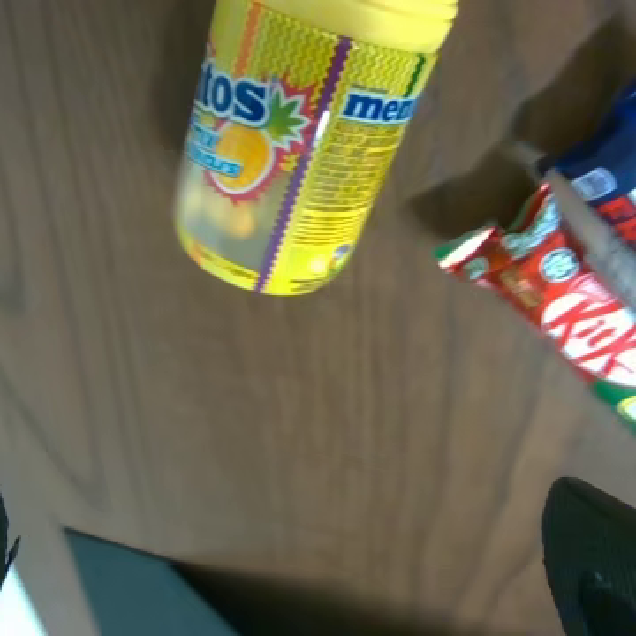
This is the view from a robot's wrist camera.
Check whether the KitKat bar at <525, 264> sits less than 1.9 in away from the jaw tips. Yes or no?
no

